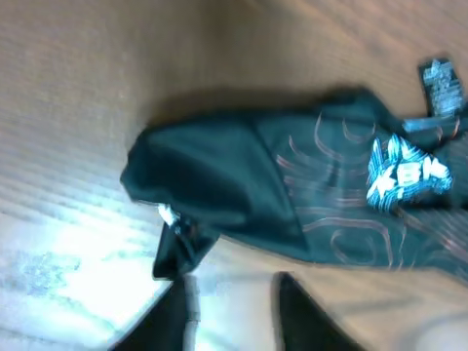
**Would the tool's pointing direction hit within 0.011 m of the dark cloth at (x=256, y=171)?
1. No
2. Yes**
1

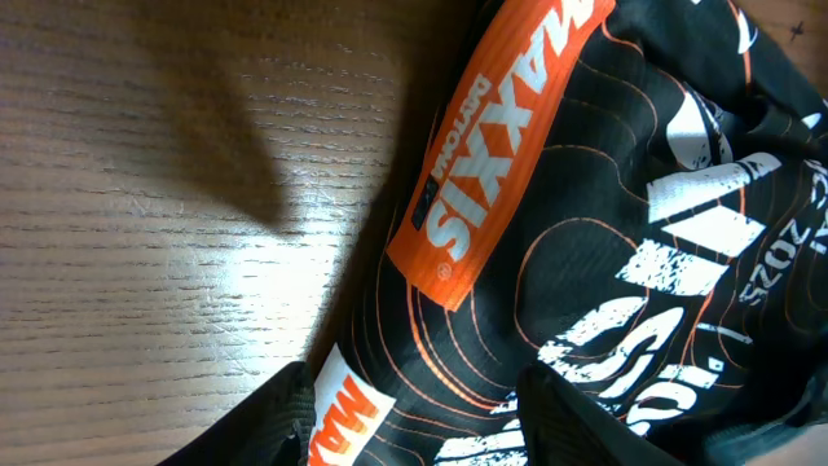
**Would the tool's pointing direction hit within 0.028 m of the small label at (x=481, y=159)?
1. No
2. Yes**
1

